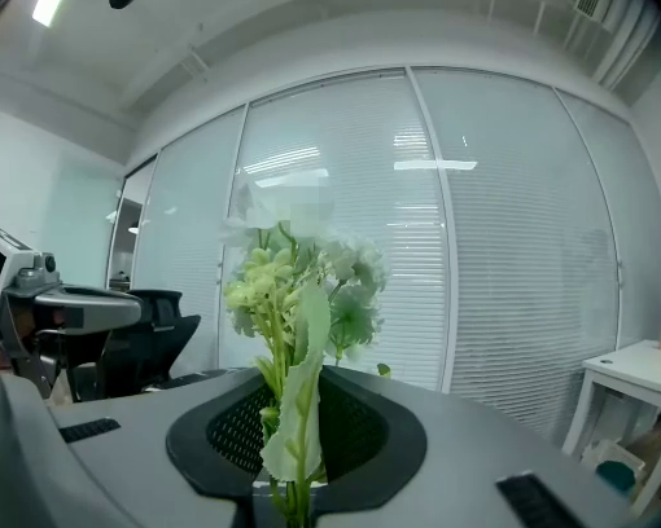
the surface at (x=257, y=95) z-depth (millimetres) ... 1080
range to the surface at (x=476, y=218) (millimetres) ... 725
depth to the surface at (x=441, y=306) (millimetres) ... 717
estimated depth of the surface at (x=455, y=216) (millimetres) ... 745
